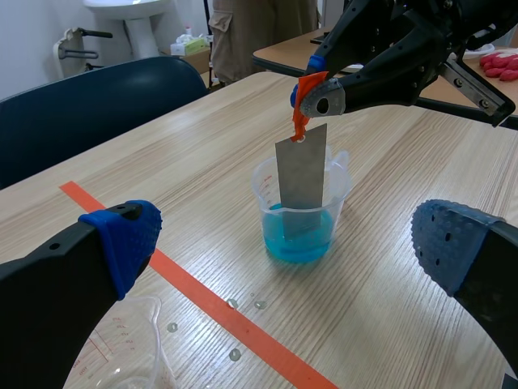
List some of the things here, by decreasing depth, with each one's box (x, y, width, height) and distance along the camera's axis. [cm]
1. cardboard box: [180, 48, 30, 26]; 217.3 cm
2. red glove: [480, 50, 38, 31]; 68.3 cm
3. dark blue chair: [0, 57, 207, 132]; 54.9 cm
4. clear plastic measuring cup: [252, 147, 100, 116]; 31.0 cm
5. clear plastic measuring cup: [65, 297, 112, 92]; 27.5 cm

